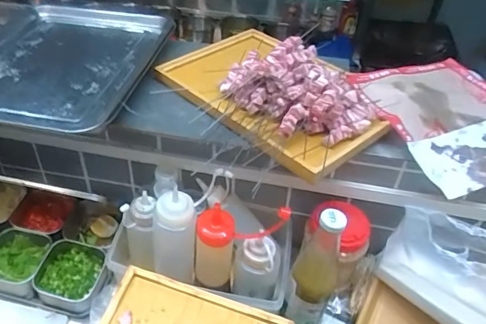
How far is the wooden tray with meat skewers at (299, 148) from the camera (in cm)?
73.0
